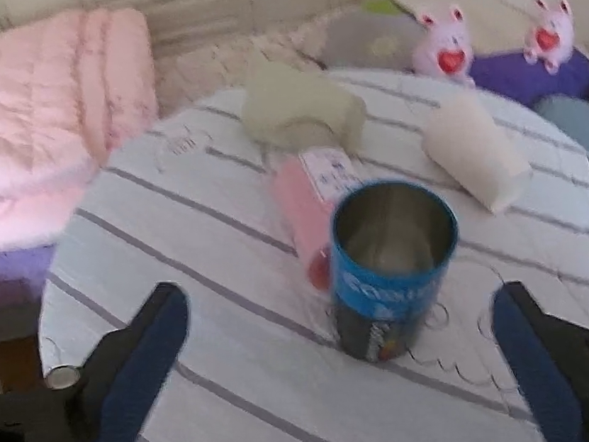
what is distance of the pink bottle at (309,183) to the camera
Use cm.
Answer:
30.8 centimeters.
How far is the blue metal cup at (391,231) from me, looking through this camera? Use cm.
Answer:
25.0 centimeters.
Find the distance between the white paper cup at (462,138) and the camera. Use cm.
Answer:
36.4 centimeters.
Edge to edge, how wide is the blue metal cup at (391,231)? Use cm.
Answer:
5.5 centimeters.
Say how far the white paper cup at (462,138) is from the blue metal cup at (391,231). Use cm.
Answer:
15.0 centimeters.
